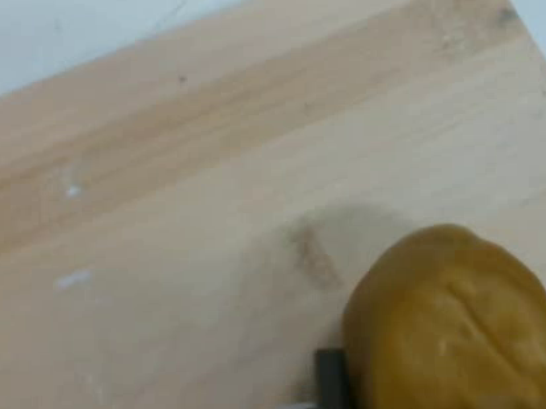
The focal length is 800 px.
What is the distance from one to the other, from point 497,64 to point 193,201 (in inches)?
4.02

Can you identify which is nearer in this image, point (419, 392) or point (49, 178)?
point (419, 392)

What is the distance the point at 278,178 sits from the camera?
0.23 m

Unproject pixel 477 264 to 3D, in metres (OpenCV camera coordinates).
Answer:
(0.040, 0.012, 0.155)

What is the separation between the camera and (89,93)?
0.778 ft

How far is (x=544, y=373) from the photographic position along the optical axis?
140 millimetres

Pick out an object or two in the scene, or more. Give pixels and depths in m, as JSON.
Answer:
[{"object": "brown potato", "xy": [464, 373], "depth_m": 0.140}]

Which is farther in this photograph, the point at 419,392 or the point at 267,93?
the point at 267,93

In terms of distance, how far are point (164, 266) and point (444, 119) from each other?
3.68 inches

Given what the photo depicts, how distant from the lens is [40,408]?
20.8 cm

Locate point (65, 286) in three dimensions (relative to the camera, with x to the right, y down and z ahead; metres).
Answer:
(-0.056, 0.022, 0.218)

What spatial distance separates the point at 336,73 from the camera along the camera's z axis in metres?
0.24

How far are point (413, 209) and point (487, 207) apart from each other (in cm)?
2.2

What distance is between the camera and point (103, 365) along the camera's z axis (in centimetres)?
21.2

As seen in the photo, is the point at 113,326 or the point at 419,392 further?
the point at 113,326

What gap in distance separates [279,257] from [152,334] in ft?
0.13

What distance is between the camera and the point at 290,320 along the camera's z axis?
217 millimetres

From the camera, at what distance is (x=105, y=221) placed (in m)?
0.22
